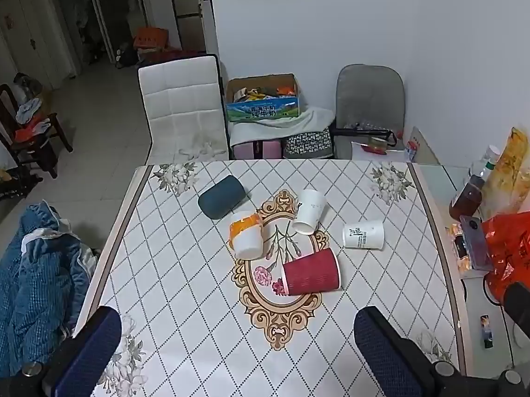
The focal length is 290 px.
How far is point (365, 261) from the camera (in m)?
0.609
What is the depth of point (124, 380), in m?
0.487
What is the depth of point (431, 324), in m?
0.491
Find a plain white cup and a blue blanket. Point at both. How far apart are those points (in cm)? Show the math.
Plain white cup: pixel (312, 203), depth: about 64.7 cm
Blue blanket: pixel (25, 302), depth: about 84.9 cm
Gap across the image: about 104.6 cm
Depth gap = 84.9 - 64.7 = 20.2 cm
Distance = sqrt(gap across the image^2 + depth gap^2) = sqrt(104.6^2 + 20.2^2) = 106.5 cm
